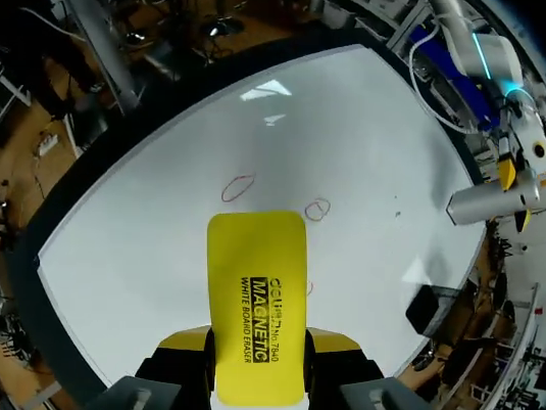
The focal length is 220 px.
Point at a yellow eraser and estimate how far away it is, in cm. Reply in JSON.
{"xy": [257, 249], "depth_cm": 9.4}
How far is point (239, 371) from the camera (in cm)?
8.7
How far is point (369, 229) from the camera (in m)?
0.291
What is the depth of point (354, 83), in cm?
31.4
